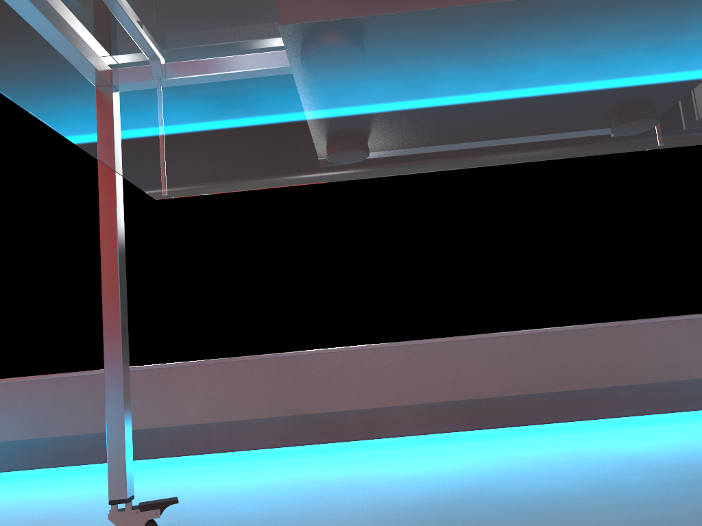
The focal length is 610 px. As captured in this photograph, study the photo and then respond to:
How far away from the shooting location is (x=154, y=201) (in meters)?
2.41

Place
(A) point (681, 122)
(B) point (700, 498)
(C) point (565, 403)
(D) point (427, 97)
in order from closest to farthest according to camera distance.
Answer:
(D) point (427, 97), (A) point (681, 122), (B) point (700, 498), (C) point (565, 403)

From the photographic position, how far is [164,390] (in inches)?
59.2

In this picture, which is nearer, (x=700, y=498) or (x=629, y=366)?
(x=700, y=498)

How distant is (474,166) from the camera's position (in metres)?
0.84

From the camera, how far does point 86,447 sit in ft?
5.54

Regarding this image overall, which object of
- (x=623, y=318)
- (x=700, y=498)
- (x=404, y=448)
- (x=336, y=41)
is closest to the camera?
(x=336, y=41)

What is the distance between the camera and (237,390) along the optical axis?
150 cm

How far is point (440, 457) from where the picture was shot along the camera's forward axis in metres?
1.29

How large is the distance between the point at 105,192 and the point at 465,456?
884 millimetres

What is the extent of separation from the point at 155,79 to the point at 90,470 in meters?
1.36

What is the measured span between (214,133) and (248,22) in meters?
0.22

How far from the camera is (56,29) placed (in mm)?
422

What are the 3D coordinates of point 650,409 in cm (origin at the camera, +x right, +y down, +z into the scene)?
(81, 40, 164)

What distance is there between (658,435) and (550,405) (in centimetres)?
36

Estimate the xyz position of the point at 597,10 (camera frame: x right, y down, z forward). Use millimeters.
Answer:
(188, -192, 463)

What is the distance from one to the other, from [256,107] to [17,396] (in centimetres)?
129

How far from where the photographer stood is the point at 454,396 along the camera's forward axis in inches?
57.9

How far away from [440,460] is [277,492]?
36 centimetres

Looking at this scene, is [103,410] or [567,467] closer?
[567,467]

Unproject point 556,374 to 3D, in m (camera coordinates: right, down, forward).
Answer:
(0.50, 0.27, 1.47)

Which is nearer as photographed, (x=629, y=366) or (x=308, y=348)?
(x=629, y=366)

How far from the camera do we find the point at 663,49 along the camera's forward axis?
1.77ft
